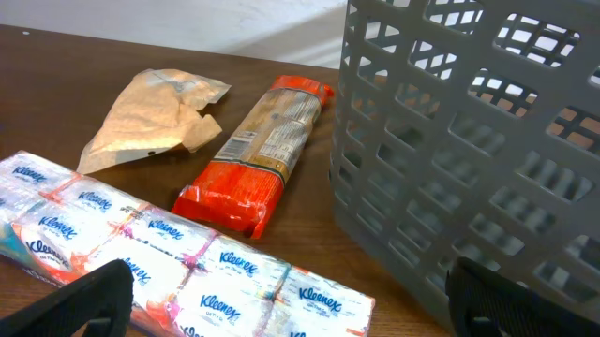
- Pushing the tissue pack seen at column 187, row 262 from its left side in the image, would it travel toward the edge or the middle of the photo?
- The middle.
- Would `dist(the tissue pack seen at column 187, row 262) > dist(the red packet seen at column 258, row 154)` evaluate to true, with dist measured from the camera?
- No.
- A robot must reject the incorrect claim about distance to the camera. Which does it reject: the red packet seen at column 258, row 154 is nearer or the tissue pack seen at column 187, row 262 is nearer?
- The red packet is nearer.
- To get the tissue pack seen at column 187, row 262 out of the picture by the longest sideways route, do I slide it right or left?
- Right.
